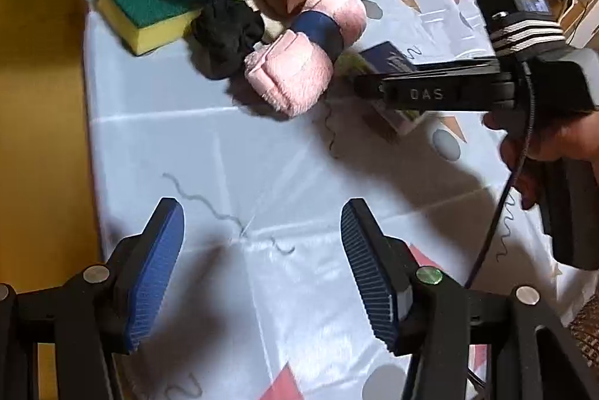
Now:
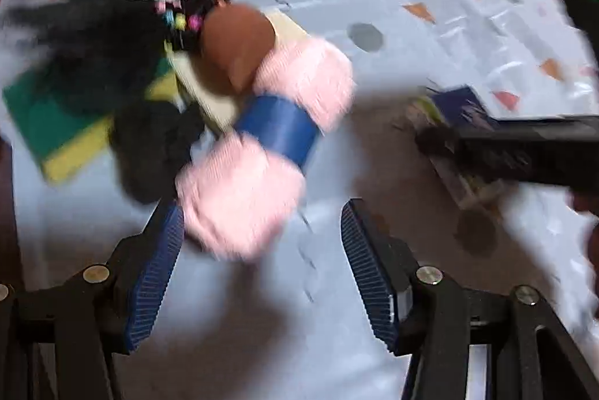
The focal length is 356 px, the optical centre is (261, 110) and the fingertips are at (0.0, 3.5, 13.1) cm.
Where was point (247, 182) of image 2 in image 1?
[301, 58]
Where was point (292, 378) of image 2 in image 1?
[320, 212]
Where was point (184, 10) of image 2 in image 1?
out of view
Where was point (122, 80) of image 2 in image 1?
out of view
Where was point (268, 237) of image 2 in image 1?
[309, 99]
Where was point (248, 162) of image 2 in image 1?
[301, 47]
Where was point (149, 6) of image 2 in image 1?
out of view
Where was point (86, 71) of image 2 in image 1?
out of view
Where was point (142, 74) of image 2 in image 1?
out of view
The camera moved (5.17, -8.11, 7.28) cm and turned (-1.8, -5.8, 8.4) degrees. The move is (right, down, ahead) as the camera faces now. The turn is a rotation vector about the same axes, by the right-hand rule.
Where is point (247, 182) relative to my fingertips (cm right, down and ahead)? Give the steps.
Match in image 1: (301, 58)
Lens distortion: small
With the camera's turn undone = (301, 58) rotated by (1.8, 5.8, -8.4) degrees = (329, 38)
Disparity in y = 38 - 182 = -144 px
Pixels from centre = 38 - 110 = -72 px
Depth = (focal length * move down - pixels from centre * move ahead) / disparity = (356 * (-8.11) - (-72) * 7.28) / (-144) = (-2887.16 - (-524.16)) / (-144) = -2363 / (-144) = 16.4 cm
Right of the camera = (x - centre x) * depth / focal length = (247 - 261) * 16.4 / 356 = -0.6 cm
Down from the camera = (y - centre y) * depth / focal length = (182 - 110) * 16.4 / 356 = 3.3 cm
From the fingertips = (right, down, depth) - fingertips = (-0.6, 3.3, 16.4) - (0.0, 3.5, 13.1) = (-0.6, -0.2, 3.3) cm
Would closing now pinch that exact spot? no
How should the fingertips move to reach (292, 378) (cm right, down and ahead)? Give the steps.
Match in image 1: (320, 212)
Lens distortion: too large to triangulate
Depth by eye: about 13.6 cm
Right of the camera: about 1.5 cm
Down from the camera: about 13.0 cm
From the fingertips = (right, down, depth) - fingertips = (1.5, 13.0, 13.6) - (0.0, 3.5, 13.1) = (1.5, 9.5, 0.5) cm
Would closing now pinch that exact spot? no
